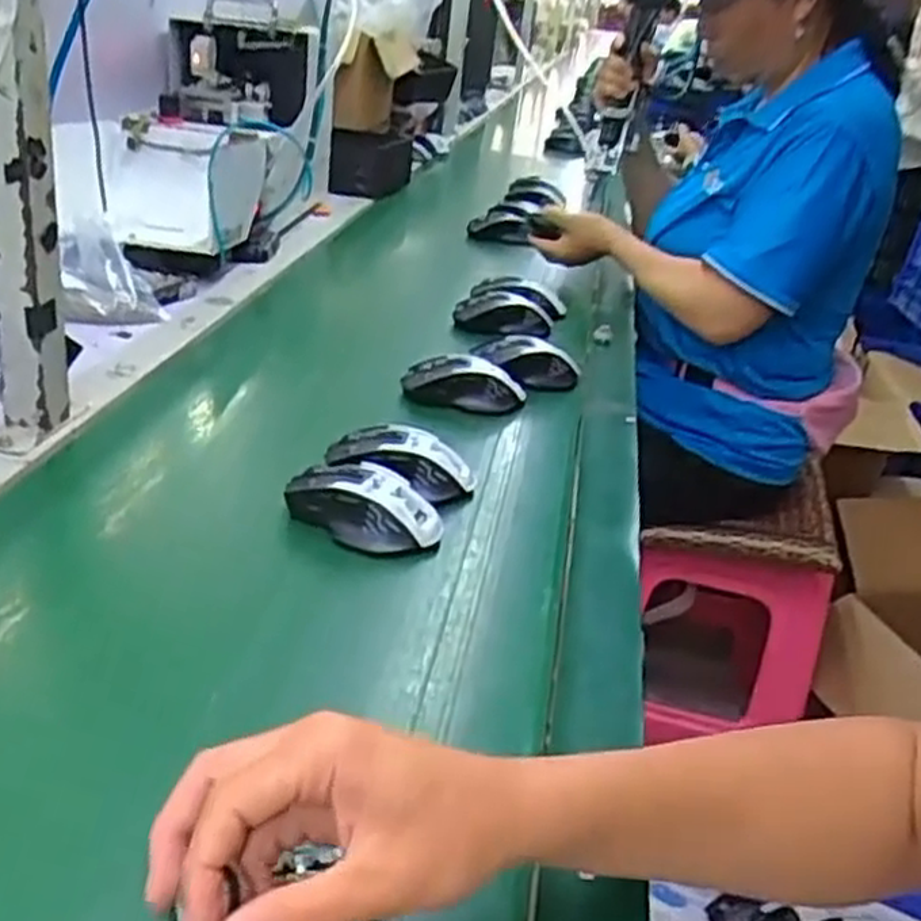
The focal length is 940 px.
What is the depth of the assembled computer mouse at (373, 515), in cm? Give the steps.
Edge pixels: (291, 479), (441, 538)
Actual size ≈ 11.4 cm
Size in pixels = √((441 - 291)² + (538 - 479)²) = 161 px
Depth = focal length · actual size / size in pixels = 940 · 11.4 / 161 = 66.6 cm
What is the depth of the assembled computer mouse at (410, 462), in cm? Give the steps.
Edge pixels: (332, 443), (472, 496)
Actual size ≈ 11.5 cm
Size in pixels = √((472 - 332)² + (496 - 443)²) = 150 px
Depth = focal length · actual size / size in pixels = 940 · 11.5 / 150 = 72.1 cm
